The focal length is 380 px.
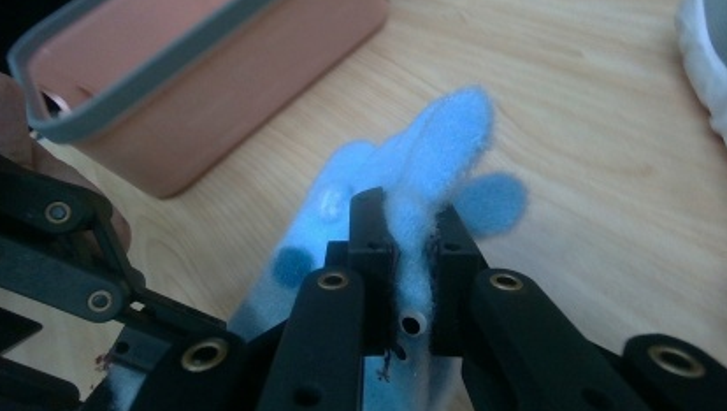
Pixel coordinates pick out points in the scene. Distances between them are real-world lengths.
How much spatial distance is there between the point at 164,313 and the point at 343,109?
20.9cm

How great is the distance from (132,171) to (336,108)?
5.72 inches

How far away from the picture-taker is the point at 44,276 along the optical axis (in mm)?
85

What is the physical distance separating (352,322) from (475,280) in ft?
0.085

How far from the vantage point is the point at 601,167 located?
0.635ft

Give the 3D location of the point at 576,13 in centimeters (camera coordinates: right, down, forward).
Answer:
(14.5, -13.1, 25.9)

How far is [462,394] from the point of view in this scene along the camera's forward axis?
15.5 centimetres

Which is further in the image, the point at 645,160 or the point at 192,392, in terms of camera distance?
the point at 645,160

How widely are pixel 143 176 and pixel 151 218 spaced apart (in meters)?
0.035

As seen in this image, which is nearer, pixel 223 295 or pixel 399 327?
pixel 399 327

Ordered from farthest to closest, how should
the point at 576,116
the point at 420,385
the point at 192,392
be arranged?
the point at 576,116 → the point at 420,385 → the point at 192,392

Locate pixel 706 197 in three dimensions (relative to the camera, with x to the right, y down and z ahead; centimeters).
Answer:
(15.3, -0.4, 17.1)

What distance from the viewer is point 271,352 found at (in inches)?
2.49

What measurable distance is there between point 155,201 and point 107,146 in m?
0.065

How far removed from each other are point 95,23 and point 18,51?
0.064 metres

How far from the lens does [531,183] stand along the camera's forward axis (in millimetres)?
201

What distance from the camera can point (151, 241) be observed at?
0.861ft

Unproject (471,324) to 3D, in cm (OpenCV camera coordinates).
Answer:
(1.9, 2.1, 6.9)

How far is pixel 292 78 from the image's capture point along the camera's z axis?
0.286 meters

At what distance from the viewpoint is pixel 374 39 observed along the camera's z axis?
12.35 inches

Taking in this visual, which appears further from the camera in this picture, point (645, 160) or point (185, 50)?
point (185, 50)

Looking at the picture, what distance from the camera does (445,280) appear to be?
0.249 feet

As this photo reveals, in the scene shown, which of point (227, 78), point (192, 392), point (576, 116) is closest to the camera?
point (192, 392)
